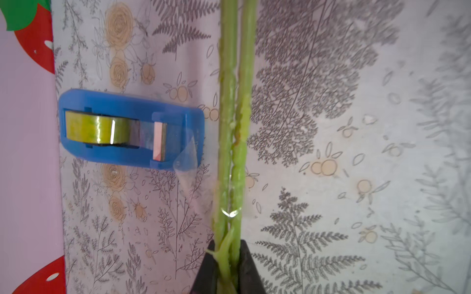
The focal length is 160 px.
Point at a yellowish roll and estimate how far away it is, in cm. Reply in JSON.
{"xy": [90, 129], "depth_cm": 11.4}
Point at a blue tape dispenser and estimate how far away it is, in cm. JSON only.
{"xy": [116, 129], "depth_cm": 12.1}
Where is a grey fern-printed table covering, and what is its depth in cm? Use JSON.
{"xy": [357, 207], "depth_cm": 11.0}
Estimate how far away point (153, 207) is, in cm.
17.5
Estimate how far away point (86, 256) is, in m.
0.23
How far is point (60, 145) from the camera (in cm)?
22.4
